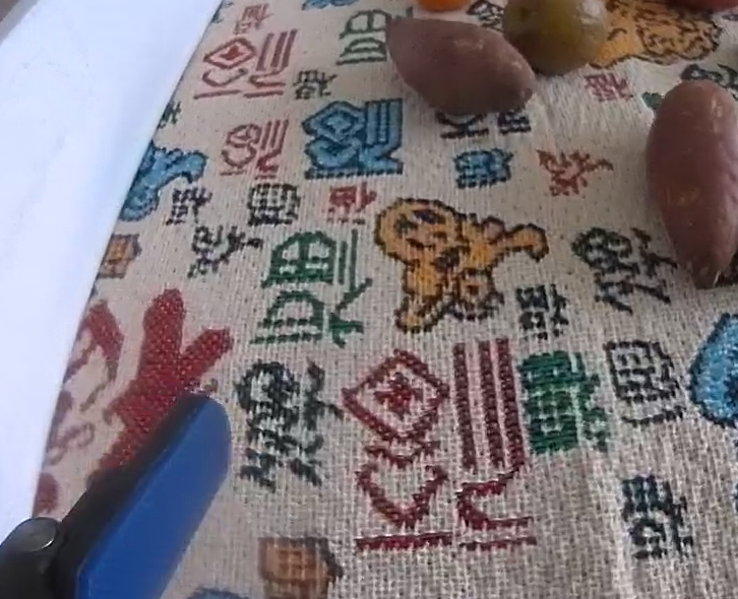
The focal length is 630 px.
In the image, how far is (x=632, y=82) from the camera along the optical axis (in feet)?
0.85

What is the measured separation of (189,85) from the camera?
0.31 metres

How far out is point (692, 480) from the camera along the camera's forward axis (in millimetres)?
158

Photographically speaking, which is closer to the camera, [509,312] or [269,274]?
[509,312]

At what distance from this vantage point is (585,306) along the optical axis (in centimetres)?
19.8

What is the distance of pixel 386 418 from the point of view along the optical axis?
7.44 inches

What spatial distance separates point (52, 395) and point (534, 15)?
24.8 centimetres

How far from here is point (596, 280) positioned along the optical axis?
20.2cm

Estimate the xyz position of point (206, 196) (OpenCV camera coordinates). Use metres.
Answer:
(-0.069, -0.042, 0.258)

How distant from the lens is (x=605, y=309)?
0.20m

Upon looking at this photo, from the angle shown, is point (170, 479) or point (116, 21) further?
point (116, 21)

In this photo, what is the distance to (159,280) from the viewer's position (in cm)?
23.6

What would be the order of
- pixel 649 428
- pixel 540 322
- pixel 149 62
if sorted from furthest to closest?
pixel 149 62 → pixel 540 322 → pixel 649 428

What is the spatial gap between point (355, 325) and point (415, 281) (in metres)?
0.03

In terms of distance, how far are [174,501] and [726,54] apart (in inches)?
12.42

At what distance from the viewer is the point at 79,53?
0.22 metres

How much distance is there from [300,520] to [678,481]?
0.11 meters

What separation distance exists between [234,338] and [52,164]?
0.307ft

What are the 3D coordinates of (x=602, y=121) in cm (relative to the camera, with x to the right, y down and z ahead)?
(9.9, -7.6, 24.7)

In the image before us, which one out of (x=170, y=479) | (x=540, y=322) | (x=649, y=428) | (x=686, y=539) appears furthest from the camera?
(x=540, y=322)

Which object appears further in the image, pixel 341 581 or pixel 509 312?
pixel 509 312

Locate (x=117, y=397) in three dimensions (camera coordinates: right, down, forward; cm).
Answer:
(-8.9, 3.6, 20.8)

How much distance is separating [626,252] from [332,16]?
8.69 inches
